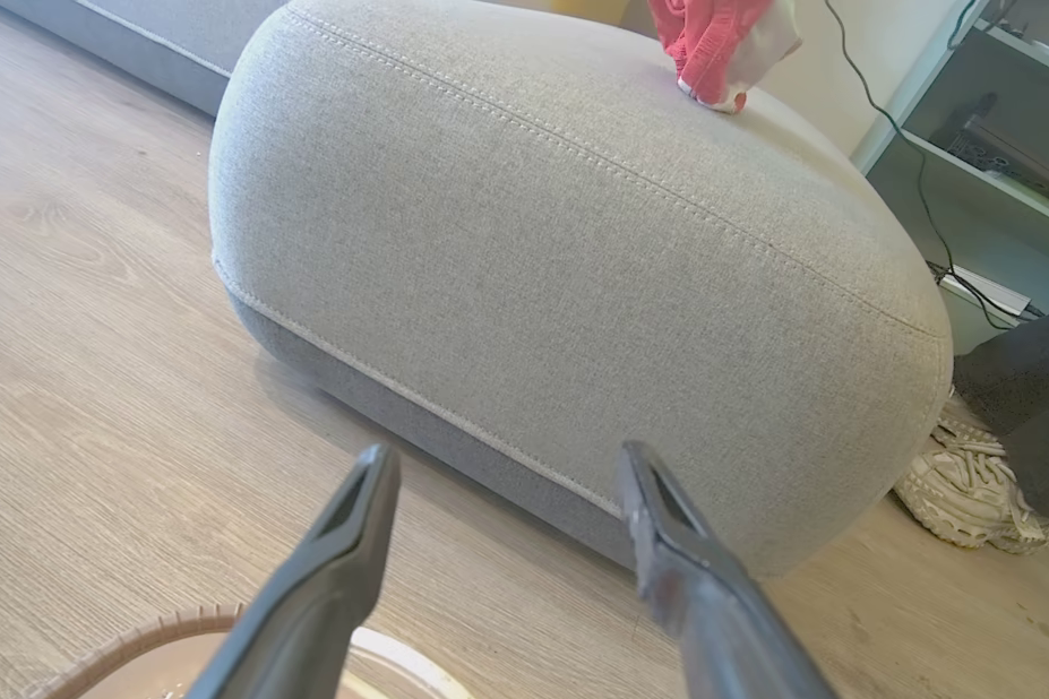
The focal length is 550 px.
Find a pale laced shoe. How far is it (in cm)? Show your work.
Pixel: (971, 497)
Edges: (938, 538), (1006, 463)
Apparent size = sqrt((1006 - 938)**2 + (538 - 463)**2) = 101 px
Real size ~ 14.6 cm
Depth = focal length * real size / apparent size = 550 * 14.6 / 101 = 79.5 cm
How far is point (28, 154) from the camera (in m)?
0.697
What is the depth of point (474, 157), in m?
0.351
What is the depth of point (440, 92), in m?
0.353
